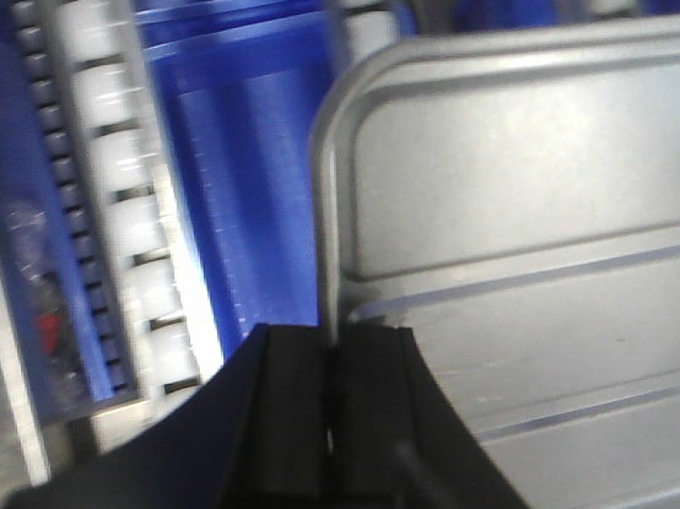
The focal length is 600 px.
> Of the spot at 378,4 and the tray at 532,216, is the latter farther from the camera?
no
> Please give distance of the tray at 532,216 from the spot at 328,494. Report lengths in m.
roughly 0.083 meters
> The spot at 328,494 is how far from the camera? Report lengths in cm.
roughly 7.9 centimeters
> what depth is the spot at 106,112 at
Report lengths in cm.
roughly 29.8 centimeters
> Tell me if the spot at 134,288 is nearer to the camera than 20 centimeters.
no
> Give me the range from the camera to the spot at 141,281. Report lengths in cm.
roughly 29.1 centimeters
